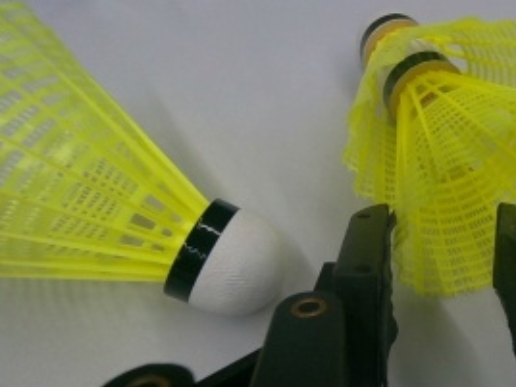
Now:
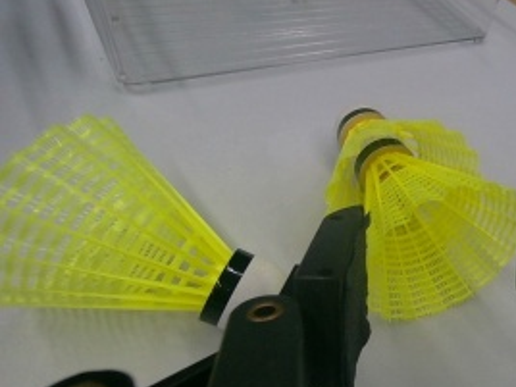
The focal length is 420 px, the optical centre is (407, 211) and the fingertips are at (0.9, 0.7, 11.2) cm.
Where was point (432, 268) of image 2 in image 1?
[476, 229]
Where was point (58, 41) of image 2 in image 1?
out of view
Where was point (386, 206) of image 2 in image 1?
[435, 139]
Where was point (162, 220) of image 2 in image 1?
[100, 156]
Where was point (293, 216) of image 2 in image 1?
[302, 156]
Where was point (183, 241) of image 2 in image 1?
[135, 187]
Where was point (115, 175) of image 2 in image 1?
[18, 87]
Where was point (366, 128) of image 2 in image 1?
[398, 39]
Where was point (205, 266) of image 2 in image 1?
[167, 223]
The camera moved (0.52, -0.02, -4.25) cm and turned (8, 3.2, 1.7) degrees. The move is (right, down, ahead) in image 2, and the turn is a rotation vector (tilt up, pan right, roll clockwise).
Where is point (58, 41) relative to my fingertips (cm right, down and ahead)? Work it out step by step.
Match in image 1: out of view, so can't triangulate
Depth by eye: about 23.3 cm
Right of the camera: about -19.5 cm
Down from the camera: about -9.5 cm
From the fingertips = (right, down, depth) - fingertips = (-19.5, -9.5, 23.3) - (0.9, 0.7, 11.2) = (-20.4, -10.2, 12.1) cm
Would the fingertips close on that exact spot? no
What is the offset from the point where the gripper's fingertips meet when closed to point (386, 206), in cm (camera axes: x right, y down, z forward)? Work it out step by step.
Match in image 1: (435, 139)
Lens distortion: too large to triangulate
Depth by eye: about 15.2 cm
Right of the camera = (x - centre x) * depth / focal length = (386 - 407) * 15.2 / 420 = -0.8 cm
Down from the camera = (y - centre y) * depth / focal length = (206 - 211) * 15.2 / 420 = -0.2 cm
From the fingertips = (right, down, depth) - fingertips = (-0.8, -0.2, 15.2) - (0.9, 0.7, 11.2) = (-1.7, -0.9, 4.0) cm
Would the fingertips close on that exact spot? no
